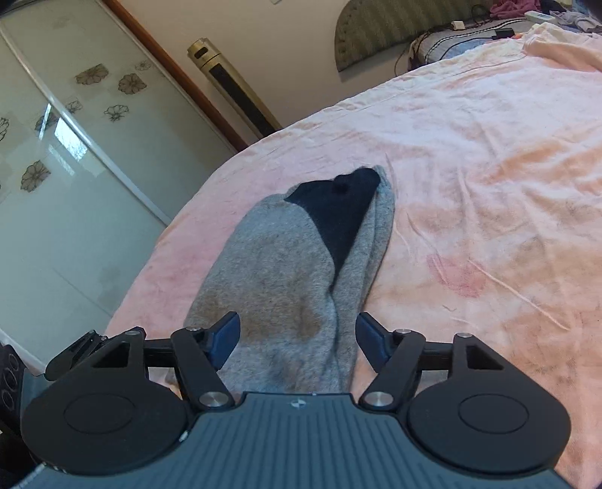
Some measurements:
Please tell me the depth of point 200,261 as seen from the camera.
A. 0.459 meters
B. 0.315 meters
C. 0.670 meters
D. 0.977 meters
A. 0.459 meters
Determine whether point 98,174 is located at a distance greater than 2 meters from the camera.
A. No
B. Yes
A. No
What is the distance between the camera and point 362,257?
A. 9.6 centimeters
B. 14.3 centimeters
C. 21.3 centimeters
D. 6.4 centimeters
C. 21.3 centimeters
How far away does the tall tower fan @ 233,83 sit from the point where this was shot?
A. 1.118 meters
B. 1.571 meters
A. 1.118 meters
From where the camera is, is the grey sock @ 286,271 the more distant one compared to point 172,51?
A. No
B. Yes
A. No
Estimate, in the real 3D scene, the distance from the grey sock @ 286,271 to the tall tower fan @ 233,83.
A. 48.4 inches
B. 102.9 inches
A. 48.4 inches
